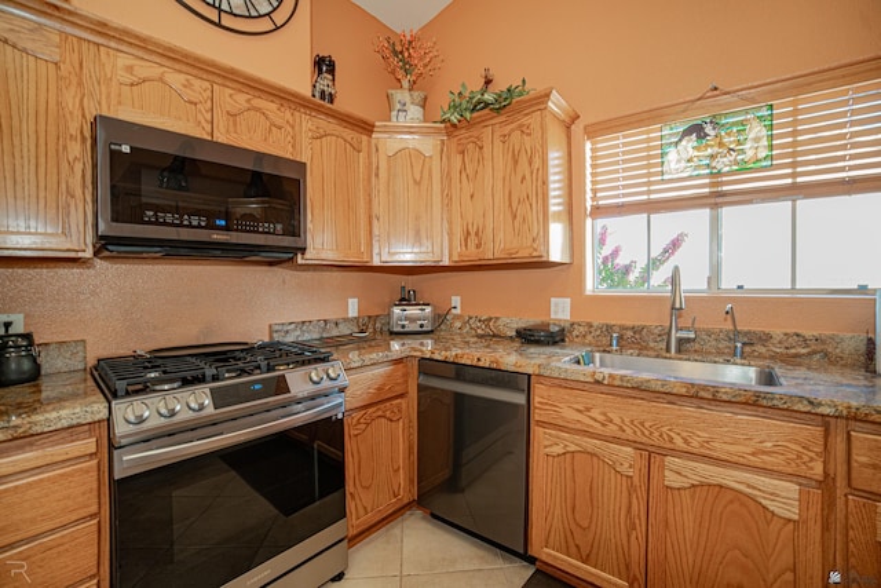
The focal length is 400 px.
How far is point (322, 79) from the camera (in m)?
2.250
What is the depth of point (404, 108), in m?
2.516
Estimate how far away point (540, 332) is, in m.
2.205
